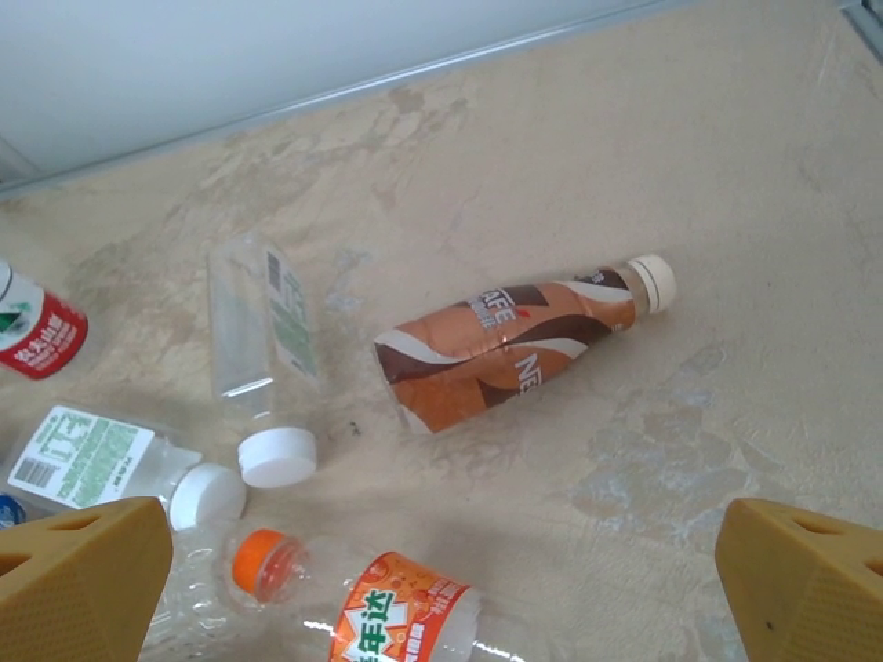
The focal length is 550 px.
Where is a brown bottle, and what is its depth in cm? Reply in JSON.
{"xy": [511, 338], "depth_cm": 26.8}
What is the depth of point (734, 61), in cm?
39.3
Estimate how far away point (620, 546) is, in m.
0.257
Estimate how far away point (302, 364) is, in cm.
33.0
